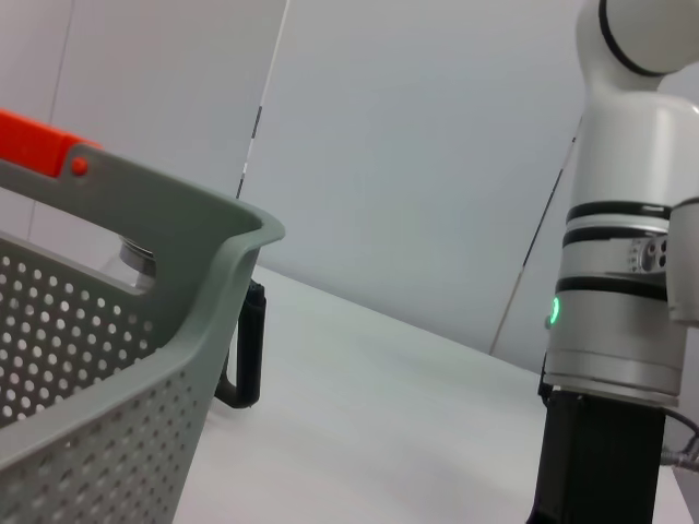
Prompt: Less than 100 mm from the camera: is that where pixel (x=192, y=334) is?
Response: No

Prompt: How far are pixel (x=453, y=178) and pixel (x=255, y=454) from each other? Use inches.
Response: 18.8 in

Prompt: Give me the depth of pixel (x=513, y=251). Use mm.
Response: 831 mm

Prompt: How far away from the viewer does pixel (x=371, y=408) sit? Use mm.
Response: 587 mm

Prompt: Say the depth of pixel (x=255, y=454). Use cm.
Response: 46.5 cm

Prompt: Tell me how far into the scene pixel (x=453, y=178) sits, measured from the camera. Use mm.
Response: 827 mm

